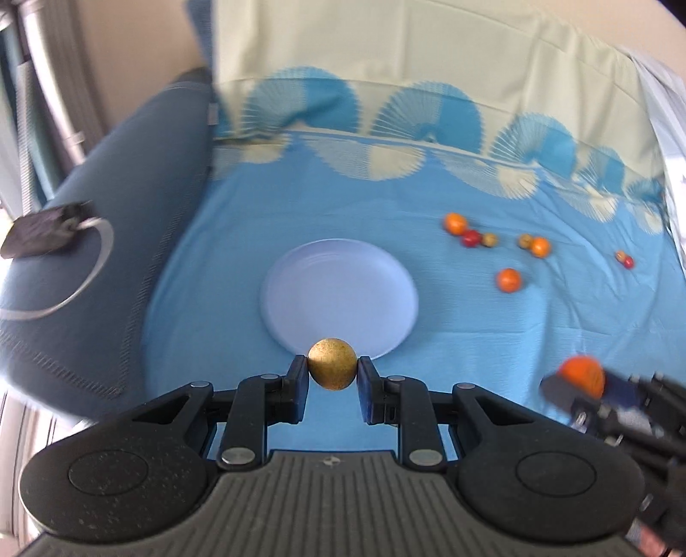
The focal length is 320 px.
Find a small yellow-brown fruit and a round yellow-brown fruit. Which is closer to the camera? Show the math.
Small yellow-brown fruit: pixel (525, 240), depth ≈ 50.0 cm
Round yellow-brown fruit: pixel (332, 360), depth ≈ 13.2 cm
Compare the depths: 13.2 < 50.0
Answer: round yellow-brown fruit
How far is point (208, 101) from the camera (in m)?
0.555
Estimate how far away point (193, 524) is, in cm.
3.8
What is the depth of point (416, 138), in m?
0.653
